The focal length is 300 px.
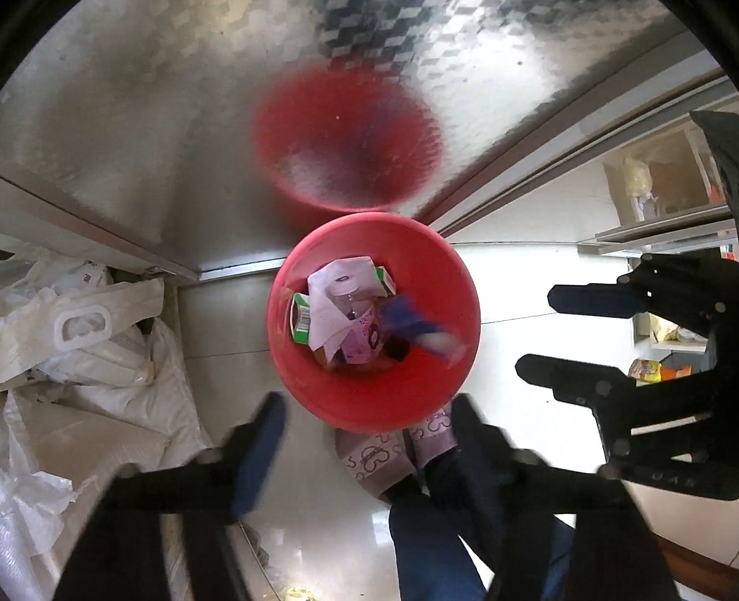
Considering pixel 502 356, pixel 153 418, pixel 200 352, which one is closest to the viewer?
pixel 153 418

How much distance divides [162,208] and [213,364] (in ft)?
1.053

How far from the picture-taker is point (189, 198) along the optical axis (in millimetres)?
182

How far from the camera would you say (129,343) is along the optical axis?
270 mm

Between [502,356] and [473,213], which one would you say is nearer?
[473,213]

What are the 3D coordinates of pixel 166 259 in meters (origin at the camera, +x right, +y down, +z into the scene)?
(-0.230, -0.051, 0.286)

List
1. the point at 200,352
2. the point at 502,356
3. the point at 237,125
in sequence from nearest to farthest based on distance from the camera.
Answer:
the point at 237,125 → the point at 200,352 → the point at 502,356

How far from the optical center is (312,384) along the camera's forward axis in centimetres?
30.8

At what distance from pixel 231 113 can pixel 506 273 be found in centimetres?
57.4

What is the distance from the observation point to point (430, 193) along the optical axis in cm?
27.8

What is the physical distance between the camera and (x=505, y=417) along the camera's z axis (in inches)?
21.64

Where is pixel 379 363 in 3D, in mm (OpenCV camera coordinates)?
(14, 88, 416)

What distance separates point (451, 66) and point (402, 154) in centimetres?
9.1

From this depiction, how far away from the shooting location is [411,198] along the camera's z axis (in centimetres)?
29.0

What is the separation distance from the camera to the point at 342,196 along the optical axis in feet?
0.844

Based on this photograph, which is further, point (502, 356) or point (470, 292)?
point (502, 356)

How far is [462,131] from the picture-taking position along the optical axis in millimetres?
166

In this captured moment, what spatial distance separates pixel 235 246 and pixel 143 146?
0.735 ft

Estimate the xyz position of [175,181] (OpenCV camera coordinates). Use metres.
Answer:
(-0.122, -0.078, 0.152)

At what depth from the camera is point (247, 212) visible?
0.243 m

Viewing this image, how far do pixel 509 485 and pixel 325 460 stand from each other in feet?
1.546

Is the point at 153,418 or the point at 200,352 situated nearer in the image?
the point at 153,418

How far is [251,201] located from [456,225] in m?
0.269
